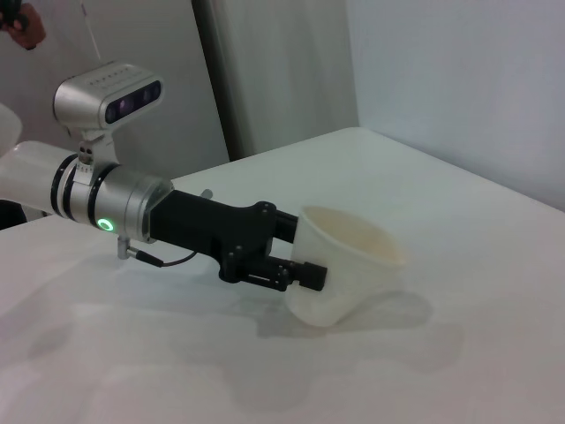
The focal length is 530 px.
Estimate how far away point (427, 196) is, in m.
0.631
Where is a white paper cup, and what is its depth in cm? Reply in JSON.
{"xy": [362, 258], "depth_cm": 39.0}
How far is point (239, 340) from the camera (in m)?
0.447
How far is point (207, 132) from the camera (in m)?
2.007
